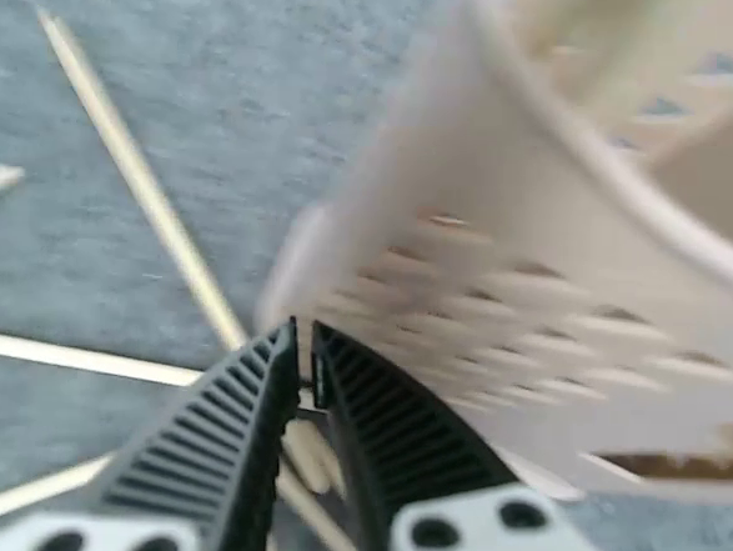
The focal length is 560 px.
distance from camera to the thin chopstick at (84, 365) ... 177 mm.
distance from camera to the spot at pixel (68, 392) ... 174 mm.
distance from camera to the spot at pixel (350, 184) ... 225 mm.
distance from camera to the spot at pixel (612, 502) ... 211 mm.
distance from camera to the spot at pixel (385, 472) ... 88 mm.
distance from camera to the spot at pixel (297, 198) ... 216 mm.
